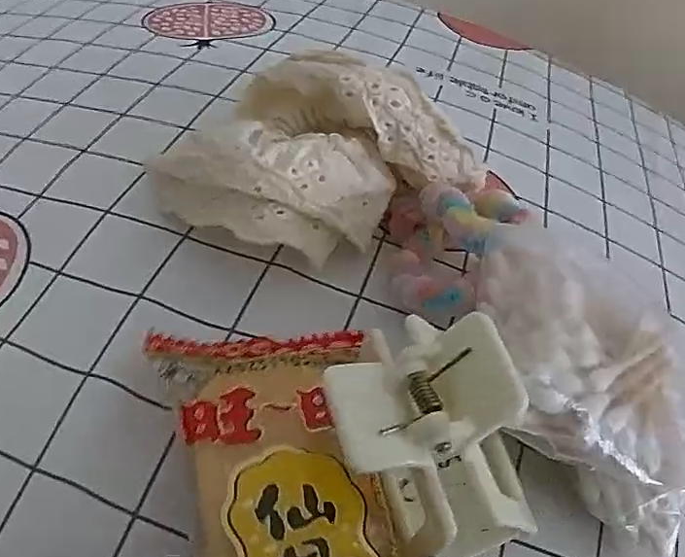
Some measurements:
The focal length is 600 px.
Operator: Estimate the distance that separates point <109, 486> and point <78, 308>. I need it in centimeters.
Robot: 5.7
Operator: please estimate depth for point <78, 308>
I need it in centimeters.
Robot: 16.0
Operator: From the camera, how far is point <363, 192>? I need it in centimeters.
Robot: 17.3
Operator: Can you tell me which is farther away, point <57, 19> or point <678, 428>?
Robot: point <57, 19>
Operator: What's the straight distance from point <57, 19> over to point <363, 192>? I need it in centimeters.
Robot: 24.5
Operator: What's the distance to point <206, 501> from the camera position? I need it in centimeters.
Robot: 10.4
